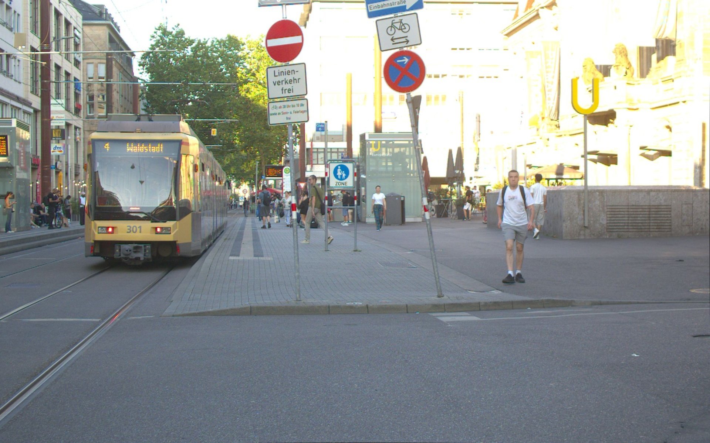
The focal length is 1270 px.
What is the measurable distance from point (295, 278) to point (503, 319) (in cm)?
654

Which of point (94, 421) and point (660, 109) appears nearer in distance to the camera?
point (94, 421)

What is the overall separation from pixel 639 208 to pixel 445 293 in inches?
703

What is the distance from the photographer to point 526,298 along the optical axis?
17.6m

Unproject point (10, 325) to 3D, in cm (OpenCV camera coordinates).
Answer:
(-417, 131, 1545)

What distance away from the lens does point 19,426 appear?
8575 millimetres

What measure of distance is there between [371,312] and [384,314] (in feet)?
0.56

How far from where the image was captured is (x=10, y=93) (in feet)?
248

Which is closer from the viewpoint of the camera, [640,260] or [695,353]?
[695,353]

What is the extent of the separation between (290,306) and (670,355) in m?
5.70

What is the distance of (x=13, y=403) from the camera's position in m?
9.59

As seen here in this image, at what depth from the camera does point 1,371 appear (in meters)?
11.2

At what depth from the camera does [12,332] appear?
1459cm

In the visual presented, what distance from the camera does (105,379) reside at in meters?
10.8

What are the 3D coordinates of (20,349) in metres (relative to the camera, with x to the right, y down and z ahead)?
(-3.38, 1.34, 12.90)

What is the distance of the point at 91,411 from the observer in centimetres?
910

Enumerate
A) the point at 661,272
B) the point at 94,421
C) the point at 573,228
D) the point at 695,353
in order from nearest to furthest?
the point at 94,421 → the point at 695,353 → the point at 661,272 → the point at 573,228

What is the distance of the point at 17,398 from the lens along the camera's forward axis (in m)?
9.79

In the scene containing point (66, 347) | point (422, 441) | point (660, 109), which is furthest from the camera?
point (660, 109)

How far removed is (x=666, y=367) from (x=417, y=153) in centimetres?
5244

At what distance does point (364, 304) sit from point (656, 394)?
7.32 metres

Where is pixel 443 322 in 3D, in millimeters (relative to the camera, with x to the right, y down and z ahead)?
(1086, 1252, 15051)

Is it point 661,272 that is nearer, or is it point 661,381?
point 661,381
